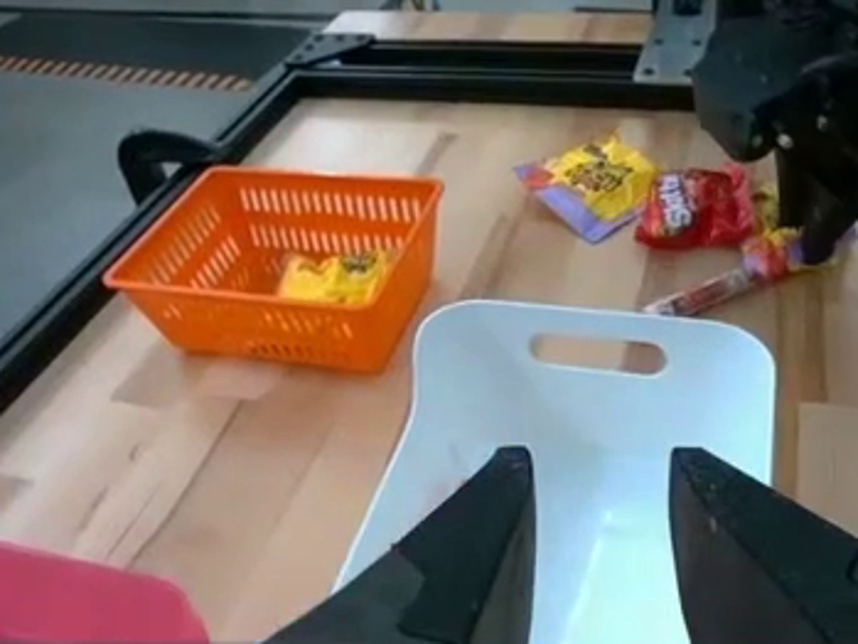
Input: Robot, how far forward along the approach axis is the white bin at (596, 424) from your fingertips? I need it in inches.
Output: about 8.7 inches
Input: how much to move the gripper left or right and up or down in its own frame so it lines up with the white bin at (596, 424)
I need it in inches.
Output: 0.7 inches right and 3.9 inches down
